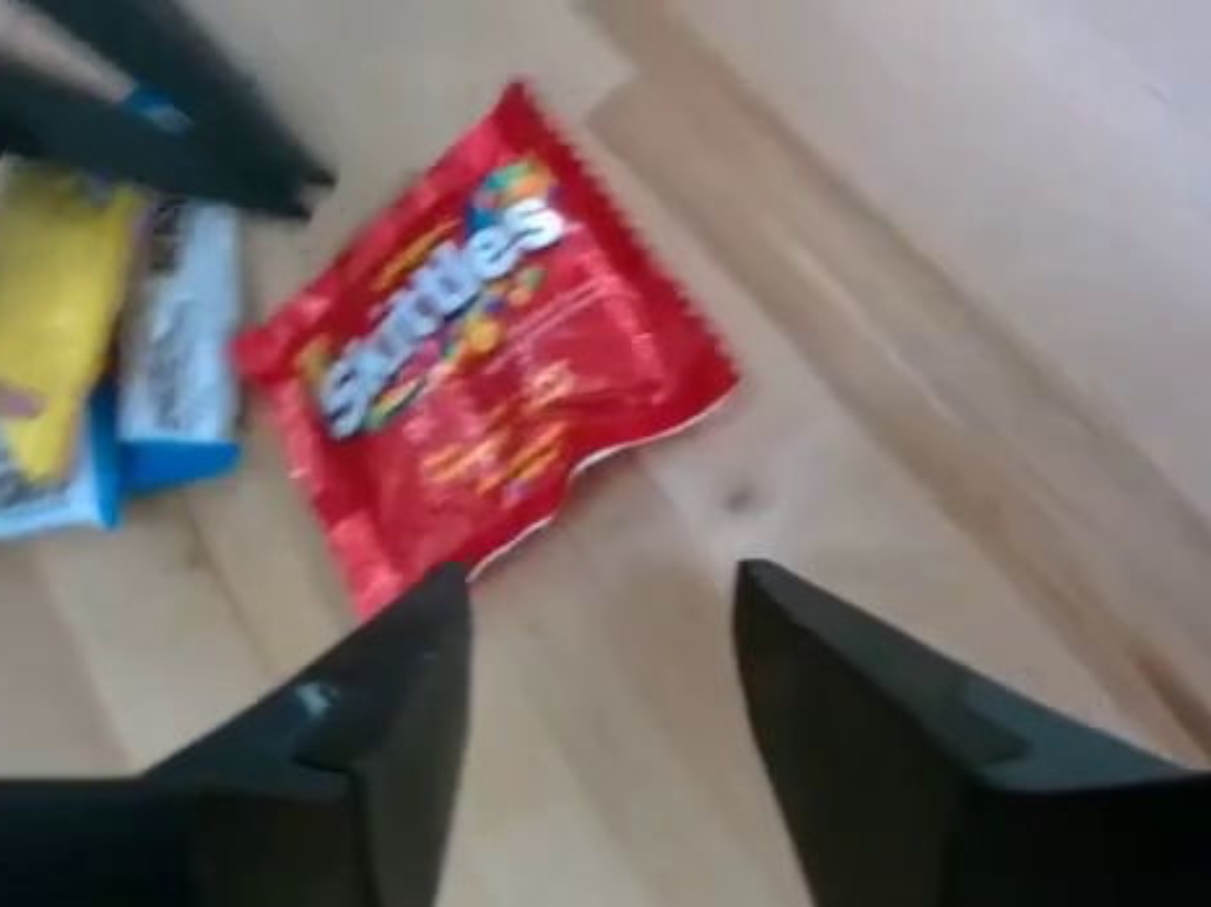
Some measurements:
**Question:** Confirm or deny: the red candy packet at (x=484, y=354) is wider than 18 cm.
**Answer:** no

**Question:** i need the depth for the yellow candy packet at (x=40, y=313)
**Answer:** Estimated at 16.7 cm.

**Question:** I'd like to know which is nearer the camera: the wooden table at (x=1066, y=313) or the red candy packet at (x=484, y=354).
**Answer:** That's the wooden table.

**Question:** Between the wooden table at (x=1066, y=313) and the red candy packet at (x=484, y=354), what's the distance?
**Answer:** About 9.3 cm, straight-line.

